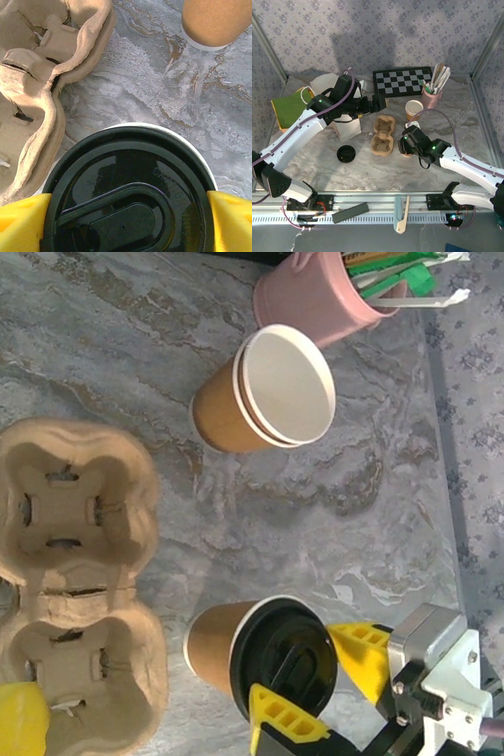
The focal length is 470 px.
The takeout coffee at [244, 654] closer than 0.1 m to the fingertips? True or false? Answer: false
